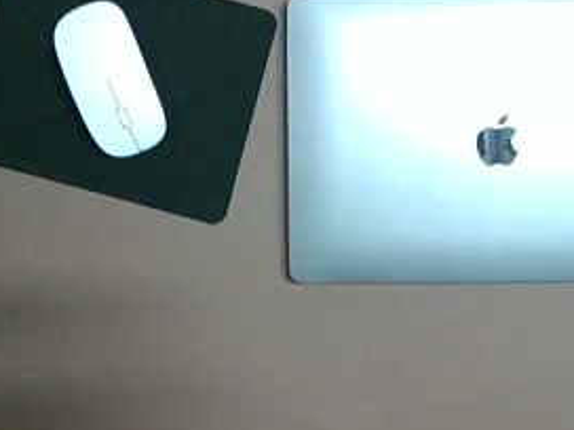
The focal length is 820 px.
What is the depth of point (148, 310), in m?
0.625
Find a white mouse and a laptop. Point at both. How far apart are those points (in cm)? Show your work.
White mouse: pixel (110, 83), depth ≈ 58.0 cm
Laptop: pixel (484, 135), depth ≈ 59.6 cm
Difference across the image ≈ 27.2 cm
Depth difference = 59.6 − 58.0 = 1.6 cm
Distance = √(difference across the image² + depth difference²) = √(27.2² + 1.6²) = 27.2 cm
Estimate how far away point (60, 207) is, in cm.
61.6
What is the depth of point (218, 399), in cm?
63.3
